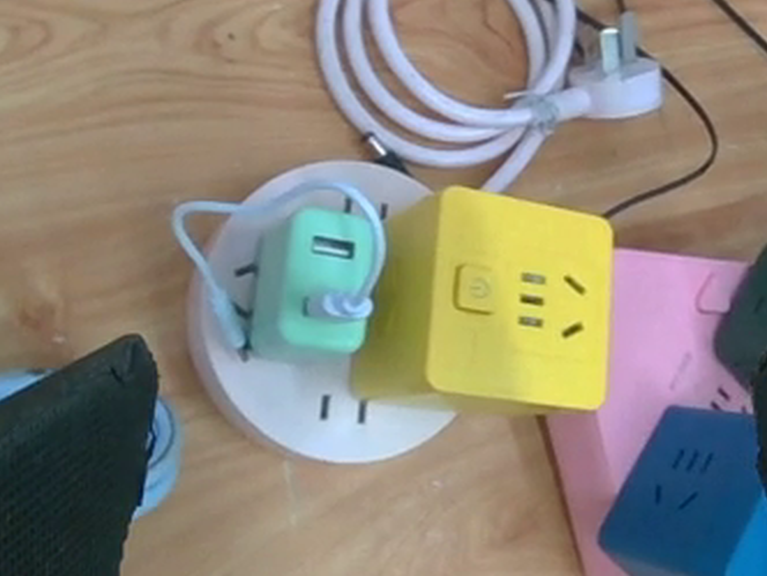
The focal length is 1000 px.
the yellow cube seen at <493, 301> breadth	6.9 centimeters.
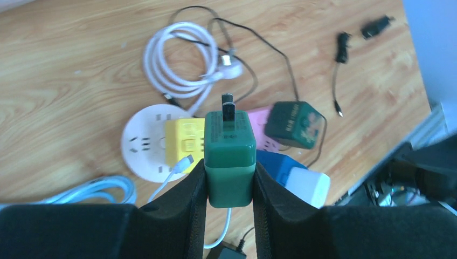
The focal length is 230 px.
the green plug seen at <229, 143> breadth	2.6 centimeters.
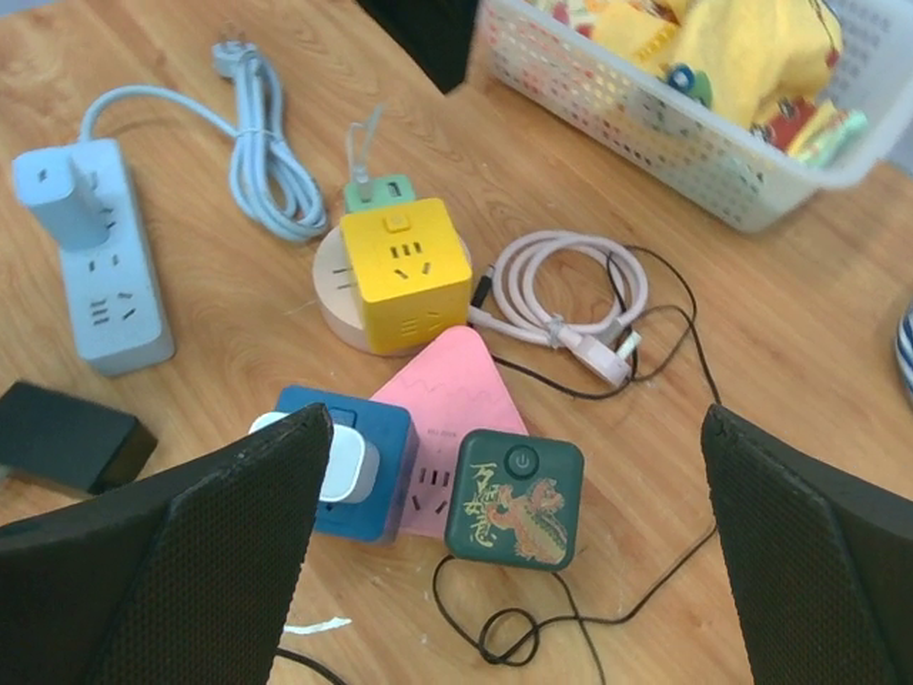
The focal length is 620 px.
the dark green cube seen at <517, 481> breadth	5.5 centimeters.
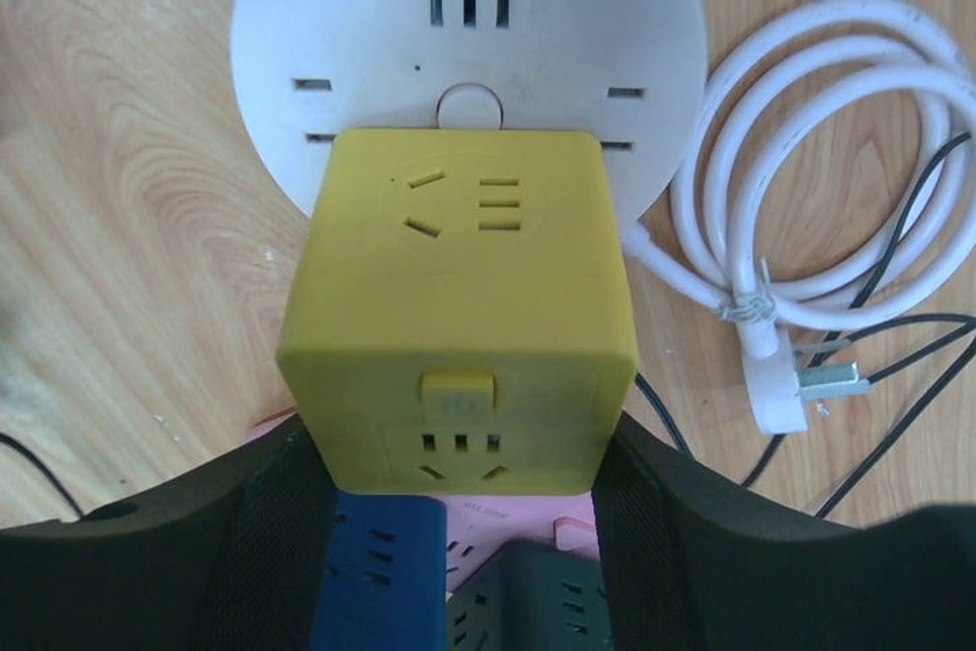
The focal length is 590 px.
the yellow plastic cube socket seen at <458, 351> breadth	5.5 centimeters.
